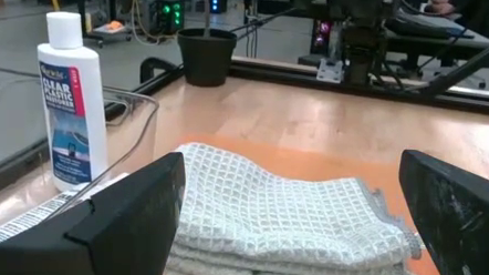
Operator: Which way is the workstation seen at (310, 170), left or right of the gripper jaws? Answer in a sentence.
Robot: To center on the workstation seen at (310, 170), the arm must translate right.
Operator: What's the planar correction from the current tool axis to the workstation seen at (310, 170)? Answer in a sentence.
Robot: In the gripper's own frame, pointing the fingers straight at the workstation seen at (310, 170) calls for a shift of 42mm right and 135mm down.
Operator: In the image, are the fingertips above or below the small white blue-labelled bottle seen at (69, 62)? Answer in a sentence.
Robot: In the image, the fingertips are below the small white blue-labelled bottle seen at (69, 62).
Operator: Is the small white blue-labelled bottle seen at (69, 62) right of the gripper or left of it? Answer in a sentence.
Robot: The small white blue-labelled bottle lies to the gripper's left.
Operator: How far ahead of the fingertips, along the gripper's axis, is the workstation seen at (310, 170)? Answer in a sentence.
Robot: In the pointing direction, the distance still to close between the jaws and the workstation seen at (310, 170) is 221mm.
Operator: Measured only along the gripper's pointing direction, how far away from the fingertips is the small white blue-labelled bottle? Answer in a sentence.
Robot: The small white blue-labelled bottle lies ahead of the gripper tips, along the gripper axis, by 201mm.
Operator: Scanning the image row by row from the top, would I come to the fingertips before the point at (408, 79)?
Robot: No.
